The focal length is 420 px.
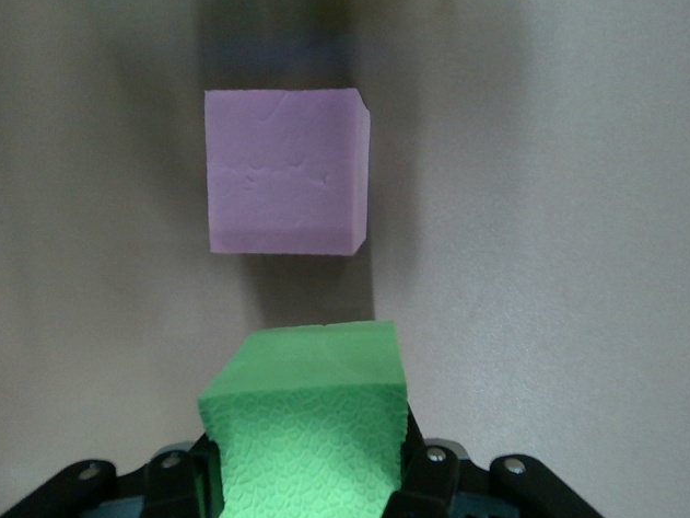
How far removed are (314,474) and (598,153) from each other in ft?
0.62

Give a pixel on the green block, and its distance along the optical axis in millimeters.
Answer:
[307,416], 116 millimeters

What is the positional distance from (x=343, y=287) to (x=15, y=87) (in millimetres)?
215

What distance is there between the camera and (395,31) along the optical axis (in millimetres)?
202

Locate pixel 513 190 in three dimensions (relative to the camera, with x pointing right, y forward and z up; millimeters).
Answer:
(83, 207, 34)

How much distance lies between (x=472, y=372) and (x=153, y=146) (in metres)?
0.21

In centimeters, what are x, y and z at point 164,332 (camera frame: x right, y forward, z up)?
(-10.7, 25.0, -4.3)

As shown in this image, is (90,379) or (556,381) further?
(90,379)

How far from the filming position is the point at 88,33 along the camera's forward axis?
224 millimetres

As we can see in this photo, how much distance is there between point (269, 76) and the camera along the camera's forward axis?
0.21 m

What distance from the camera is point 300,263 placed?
228mm

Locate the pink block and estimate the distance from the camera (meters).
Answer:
[284,169], 0.158 meters

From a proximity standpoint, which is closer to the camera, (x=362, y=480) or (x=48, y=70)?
(x=362, y=480)

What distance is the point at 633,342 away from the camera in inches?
8.35

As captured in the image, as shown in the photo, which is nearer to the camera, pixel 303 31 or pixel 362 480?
pixel 362 480

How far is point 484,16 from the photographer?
19.5 centimetres

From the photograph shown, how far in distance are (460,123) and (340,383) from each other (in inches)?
5.75

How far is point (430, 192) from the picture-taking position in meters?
0.21

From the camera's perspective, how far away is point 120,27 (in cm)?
22.1
